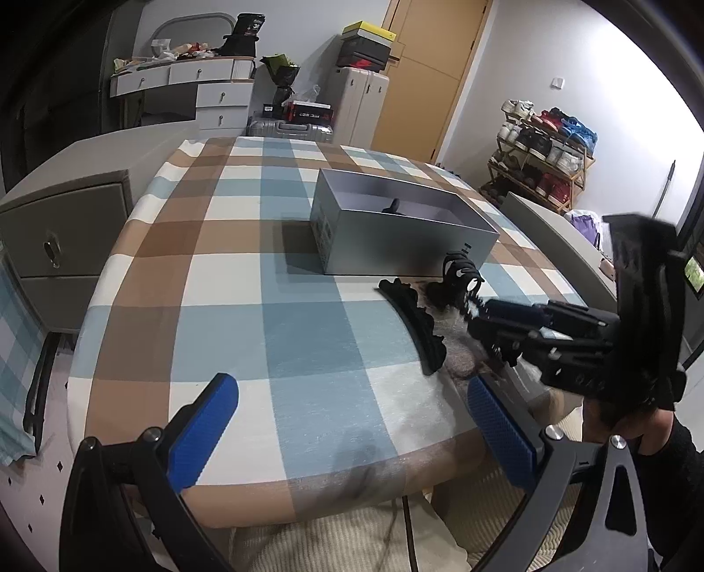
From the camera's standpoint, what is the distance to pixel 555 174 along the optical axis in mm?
1110

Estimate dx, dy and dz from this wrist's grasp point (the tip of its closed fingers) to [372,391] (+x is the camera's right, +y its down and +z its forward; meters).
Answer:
(0.012, 0.023, 0.034)

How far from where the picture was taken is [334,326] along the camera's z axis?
195 mm

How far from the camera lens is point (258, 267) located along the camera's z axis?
0.721ft

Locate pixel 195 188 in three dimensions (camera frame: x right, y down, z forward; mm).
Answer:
(-211, -150, 296)

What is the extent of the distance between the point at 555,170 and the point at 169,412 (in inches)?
70.40

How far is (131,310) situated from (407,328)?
0.217 m

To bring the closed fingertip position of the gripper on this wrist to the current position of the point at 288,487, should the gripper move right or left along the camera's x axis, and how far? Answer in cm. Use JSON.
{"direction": "left", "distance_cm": 3.2}

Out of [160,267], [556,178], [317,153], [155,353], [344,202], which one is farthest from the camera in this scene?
[556,178]

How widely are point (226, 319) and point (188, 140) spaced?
0.479 meters

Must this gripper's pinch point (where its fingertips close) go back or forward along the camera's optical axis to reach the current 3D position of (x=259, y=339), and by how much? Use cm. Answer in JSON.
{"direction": "forward", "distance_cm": 4.1}

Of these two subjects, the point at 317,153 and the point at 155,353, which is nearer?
the point at 155,353

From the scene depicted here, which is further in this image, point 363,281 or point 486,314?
point 363,281

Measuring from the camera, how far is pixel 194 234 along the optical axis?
230mm

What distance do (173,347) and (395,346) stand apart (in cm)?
15.6

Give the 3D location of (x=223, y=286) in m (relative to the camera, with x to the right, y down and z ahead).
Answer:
(-0.101, -0.011, 0.195)

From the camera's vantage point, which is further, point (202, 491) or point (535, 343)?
point (535, 343)

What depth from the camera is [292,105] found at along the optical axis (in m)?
1.130

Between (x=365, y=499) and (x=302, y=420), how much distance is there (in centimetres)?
5.8

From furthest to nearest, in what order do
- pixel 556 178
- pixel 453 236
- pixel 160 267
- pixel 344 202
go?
pixel 556 178
pixel 344 202
pixel 453 236
pixel 160 267

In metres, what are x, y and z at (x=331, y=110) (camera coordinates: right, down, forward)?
(-0.114, -1.031, 1.206)

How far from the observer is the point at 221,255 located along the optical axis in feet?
0.719

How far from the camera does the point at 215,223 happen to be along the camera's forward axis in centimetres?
25.0

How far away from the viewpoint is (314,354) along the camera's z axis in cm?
17.4

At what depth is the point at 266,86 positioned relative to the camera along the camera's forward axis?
1394mm

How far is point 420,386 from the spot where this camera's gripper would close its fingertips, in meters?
0.069

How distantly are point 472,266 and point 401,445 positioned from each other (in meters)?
0.162
